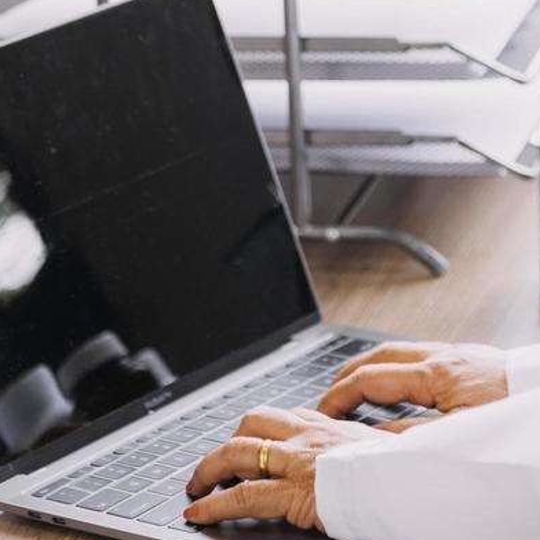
How far away does the white paper located at (328, 13) sit from the point where this was shot in metres? Answer in a sentence. -> The white paper located at (328, 13) sits 1.55 m from the camera.
How far away does the laptop located at (104, 274) sit from the point where this was shot in metres? Answer in a sentence. -> The laptop located at (104, 274) sits 1.34 m from the camera.
How far away does the laptop keyboard located at (201, 433) sit from the point where this was shot in metres? Answer in a sentence. -> The laptop keyboard located at (201, 433) sits 1.31 m from the camera.
How far away does the spot at (223, 287) sit from the point where this was shot in metres? Answer in a sentence. -> The spot at (223, 287) sits 1.40 m from the camera.
How far away does the spot at (143, 53) sit from the point where this was shot in metres? Answer in a sentence. -> The spot at (143, 53) sits 1.39 m from the camera.
How far away does the spot at (394, 380) sit from the point where this was shot in metres? Answer in a sentence. -> The spot at (394, 380) sits 1.30 m from the camera.
From this vantage point, how far off is the spot at (507, 263) in metres? Answer in a sentence. -> Measured from the camera, the spot at (507, 263) is 1.55 m away.
How far are the laptop keyboard located at (201, 433) and the laptop located at (104, 274) from each other in metres? Answer in a sentence. -> The vector from the laptop keyboard located at (201, 433) to the laptop located at (104, 274) has a length of 0.10 m.
